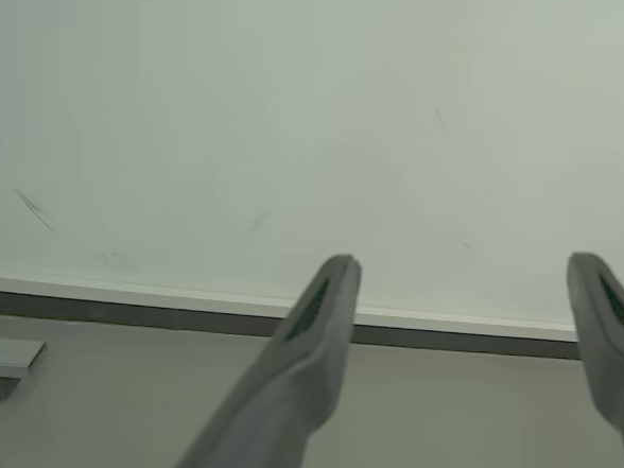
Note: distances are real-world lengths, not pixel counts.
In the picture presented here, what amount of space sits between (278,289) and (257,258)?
57mm

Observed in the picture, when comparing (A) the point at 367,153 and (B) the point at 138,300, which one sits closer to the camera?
(A) the point at 367,153

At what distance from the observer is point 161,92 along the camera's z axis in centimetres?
62.2

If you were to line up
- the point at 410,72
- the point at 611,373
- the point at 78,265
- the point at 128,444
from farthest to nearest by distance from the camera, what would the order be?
1. the point at 78,265
2. the point at 128,444
3. the point at 410,72
4. the point at 611,373

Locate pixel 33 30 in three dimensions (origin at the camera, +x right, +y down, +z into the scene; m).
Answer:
(-0.280, -0.210, 0.605)

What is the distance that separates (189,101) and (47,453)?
417 mm

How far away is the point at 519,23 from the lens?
524 millimetres

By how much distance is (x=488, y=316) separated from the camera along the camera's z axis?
74.5 cm

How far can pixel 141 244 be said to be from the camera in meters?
0.73

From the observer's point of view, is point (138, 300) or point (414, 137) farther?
point (138, 300)

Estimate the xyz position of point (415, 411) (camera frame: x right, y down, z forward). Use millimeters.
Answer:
(140, 245, 697)

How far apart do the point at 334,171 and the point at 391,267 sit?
162 mm

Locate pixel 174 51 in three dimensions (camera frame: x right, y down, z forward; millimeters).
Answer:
(-141, -194, 596)

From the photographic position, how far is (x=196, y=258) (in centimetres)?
73.8

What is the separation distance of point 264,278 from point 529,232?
367 millimetres

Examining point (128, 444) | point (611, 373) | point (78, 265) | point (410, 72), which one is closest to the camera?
point (611, 373)

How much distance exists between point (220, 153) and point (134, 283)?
0.775 ft

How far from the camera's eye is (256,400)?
78 millimetres

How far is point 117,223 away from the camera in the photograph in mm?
722

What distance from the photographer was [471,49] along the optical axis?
1.792 ft

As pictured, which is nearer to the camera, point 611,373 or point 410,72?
point 611,373

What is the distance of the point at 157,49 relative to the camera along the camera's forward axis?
23.53 inches

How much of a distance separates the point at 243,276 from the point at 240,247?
0.154ft
